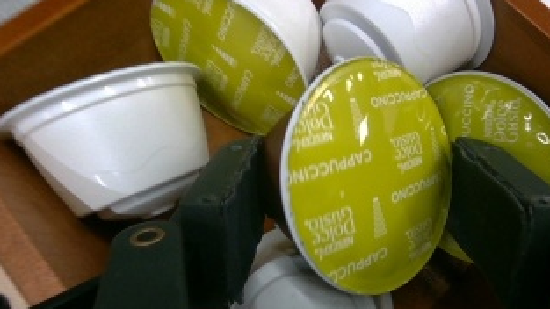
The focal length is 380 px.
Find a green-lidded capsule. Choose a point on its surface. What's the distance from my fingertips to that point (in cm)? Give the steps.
Where the fingertips would meet: at (356, 164), depth: about 11.2 cm
Green-lidded capsule: at (368, 171), depth: about 7.6 cm
Ahead = object depth - fingertip depth = 7.6 - 11.2 = -3.6 cm
Right of the fingertips: about 0.0 cm
Down from the fingertips: about -0.1 cm
Straight-line distance = sqrt(ahead^2 + right^2 + down^2) = sqrt((-3.6)^2 + 0.0^2 + (-0.1)^2) = 3.6 cm
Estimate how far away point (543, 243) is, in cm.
6.2
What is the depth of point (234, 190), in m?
0.07
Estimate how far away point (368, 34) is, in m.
0.10
